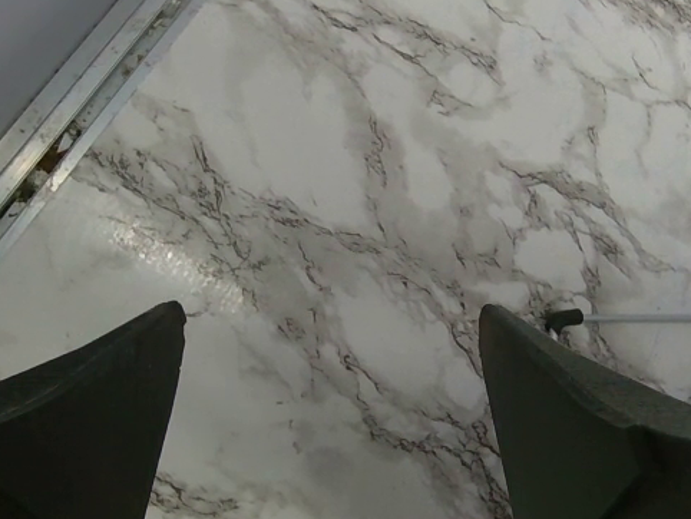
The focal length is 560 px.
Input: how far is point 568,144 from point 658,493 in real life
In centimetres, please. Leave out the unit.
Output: 35.3
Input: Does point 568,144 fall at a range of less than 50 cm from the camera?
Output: Yes.
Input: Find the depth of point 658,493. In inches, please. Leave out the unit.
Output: 2.4
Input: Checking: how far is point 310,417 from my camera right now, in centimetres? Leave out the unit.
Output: 31.2
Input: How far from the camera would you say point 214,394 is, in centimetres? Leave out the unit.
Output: 29.7
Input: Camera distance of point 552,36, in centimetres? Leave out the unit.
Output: 38.0
